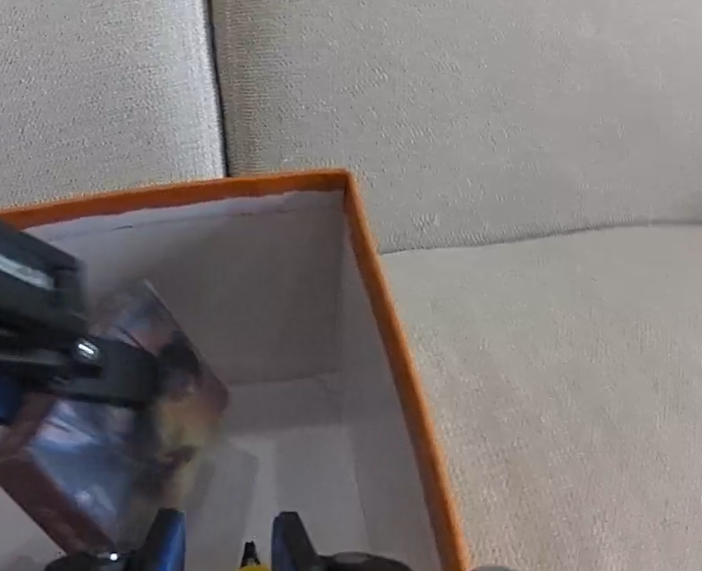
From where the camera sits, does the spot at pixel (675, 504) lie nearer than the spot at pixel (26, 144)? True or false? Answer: true
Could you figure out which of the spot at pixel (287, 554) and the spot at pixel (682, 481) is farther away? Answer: The spot at pixel (682, 481) is farther.
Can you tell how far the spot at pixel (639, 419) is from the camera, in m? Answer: 0.285m, roughly.
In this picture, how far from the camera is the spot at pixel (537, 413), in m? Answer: The camera is 0.285m from the spot at pixel (537, 413).
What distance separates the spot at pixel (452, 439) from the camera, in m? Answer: The spot at pixel (452, 439) sits about 0.274m away.
